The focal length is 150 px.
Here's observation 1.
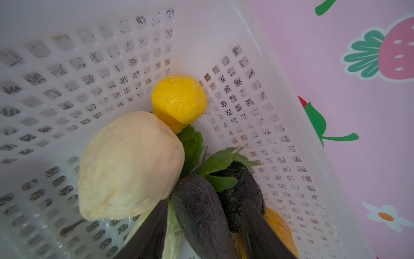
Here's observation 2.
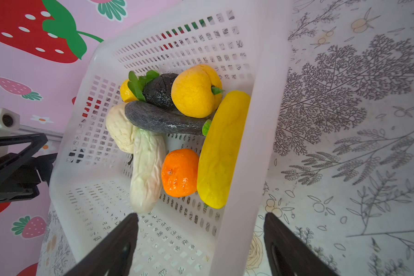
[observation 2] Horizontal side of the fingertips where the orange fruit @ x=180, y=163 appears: left
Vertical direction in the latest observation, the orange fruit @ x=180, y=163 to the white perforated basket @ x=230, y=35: up.
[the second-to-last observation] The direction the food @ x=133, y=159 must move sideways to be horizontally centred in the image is right.
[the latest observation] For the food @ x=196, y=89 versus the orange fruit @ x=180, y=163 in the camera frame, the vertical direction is up.
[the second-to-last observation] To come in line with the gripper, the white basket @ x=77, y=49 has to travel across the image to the right.
